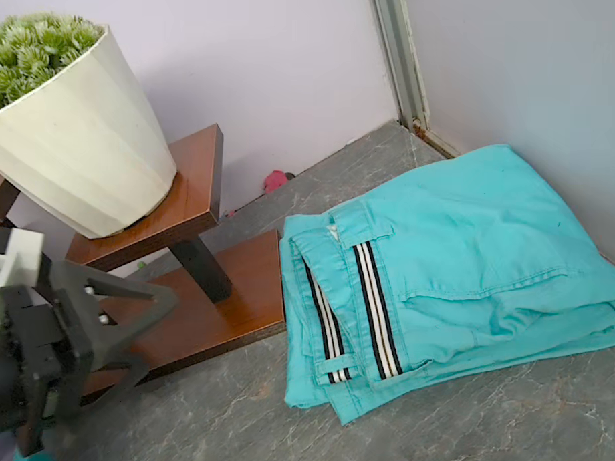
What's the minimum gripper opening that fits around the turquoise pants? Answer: about 28.3 cm
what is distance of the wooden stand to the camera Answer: about 52.7 cm
